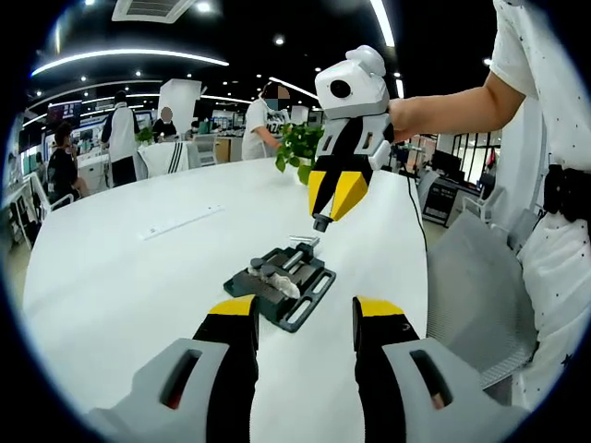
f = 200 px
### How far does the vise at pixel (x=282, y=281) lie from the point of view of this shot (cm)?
approx. 25.4 centimetres

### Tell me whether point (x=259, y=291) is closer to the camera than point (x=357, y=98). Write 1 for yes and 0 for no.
0

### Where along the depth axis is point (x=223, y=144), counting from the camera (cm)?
approx. 460.9 centimetres

